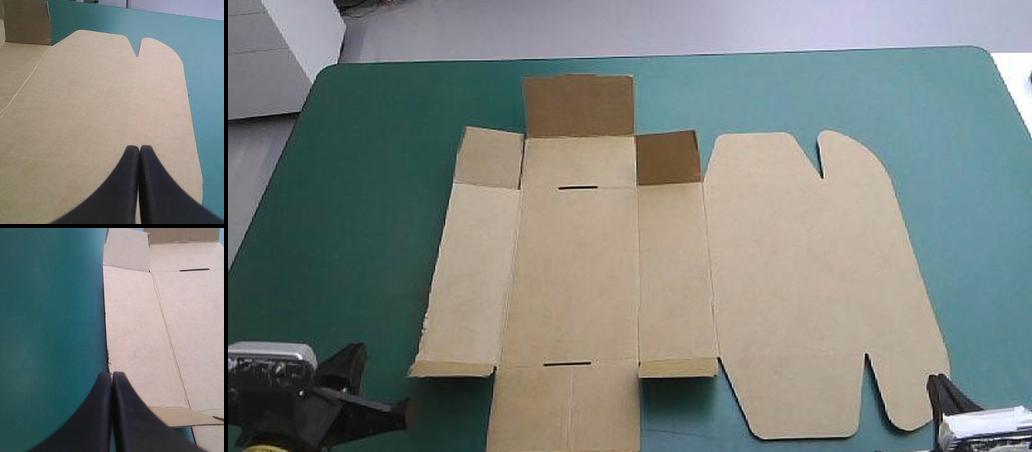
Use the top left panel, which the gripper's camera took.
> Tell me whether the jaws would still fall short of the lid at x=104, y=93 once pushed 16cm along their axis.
yes
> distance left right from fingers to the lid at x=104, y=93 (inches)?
left by 2.2in
